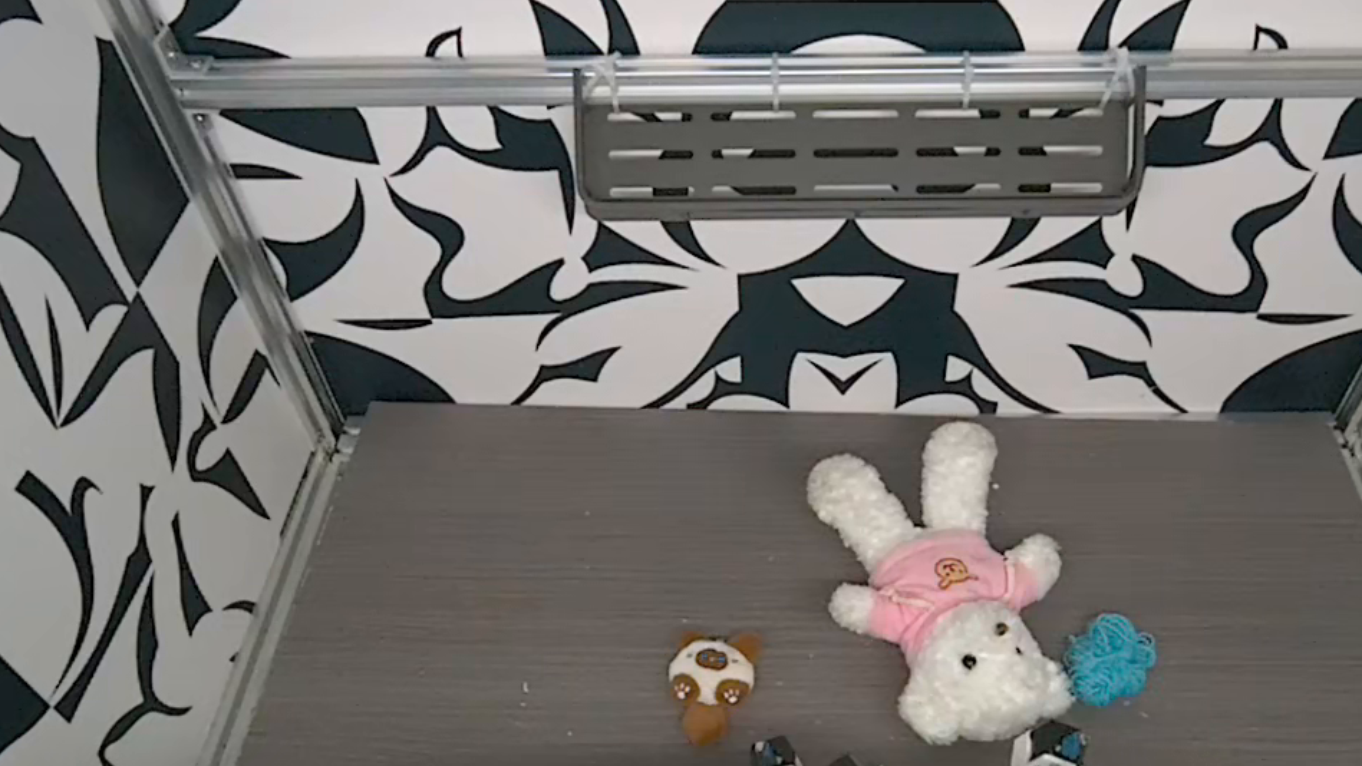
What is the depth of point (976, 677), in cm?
92.1
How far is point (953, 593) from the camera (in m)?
0.982
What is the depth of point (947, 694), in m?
0.924
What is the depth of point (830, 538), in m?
1.051
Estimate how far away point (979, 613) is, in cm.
92.9
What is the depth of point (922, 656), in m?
0.959
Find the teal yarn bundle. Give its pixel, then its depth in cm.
(1108, 662), 99.8 cm
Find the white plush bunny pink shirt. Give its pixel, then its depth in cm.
(960, 608), 95.2 cm
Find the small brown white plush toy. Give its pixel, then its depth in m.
(708, 674), 0.983 m
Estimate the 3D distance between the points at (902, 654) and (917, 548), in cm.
10.1
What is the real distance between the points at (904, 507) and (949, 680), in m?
0.200
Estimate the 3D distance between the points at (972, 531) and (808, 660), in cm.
19.9
